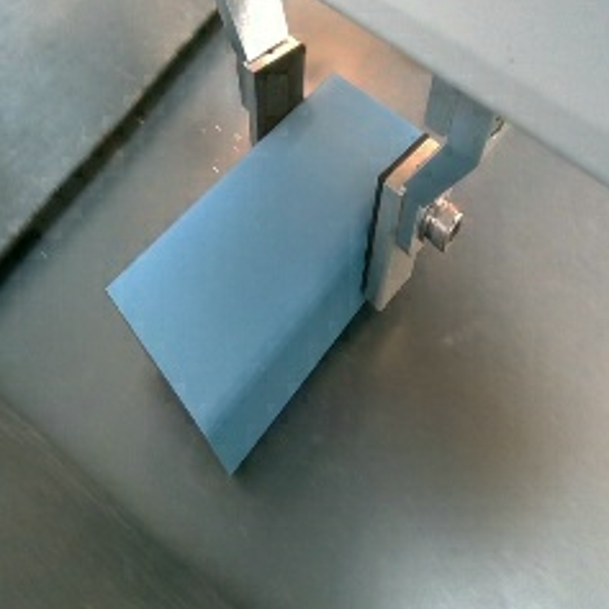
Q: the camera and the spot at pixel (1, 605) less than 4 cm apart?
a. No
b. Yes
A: a
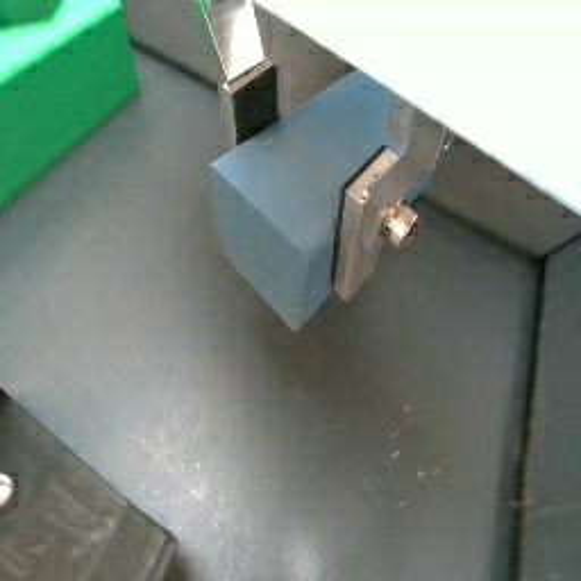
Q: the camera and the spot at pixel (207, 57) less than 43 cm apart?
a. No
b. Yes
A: b
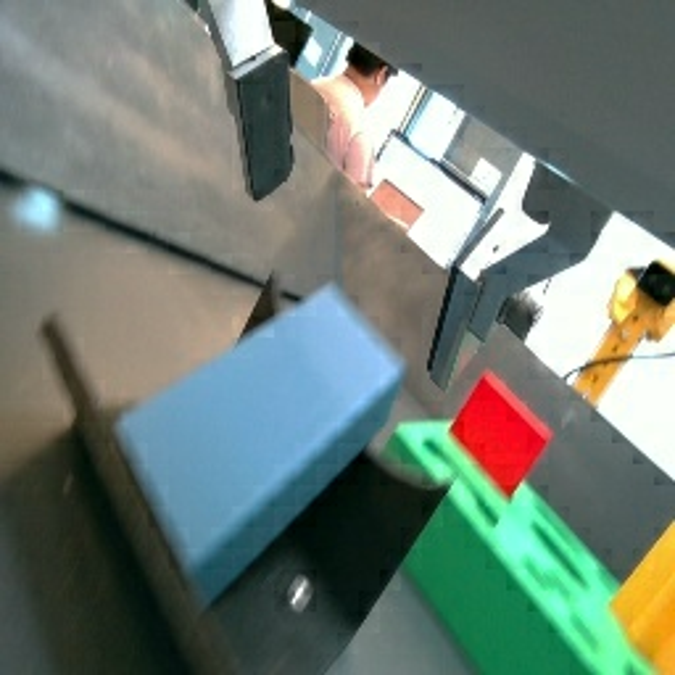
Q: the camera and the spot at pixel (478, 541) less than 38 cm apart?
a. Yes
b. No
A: a
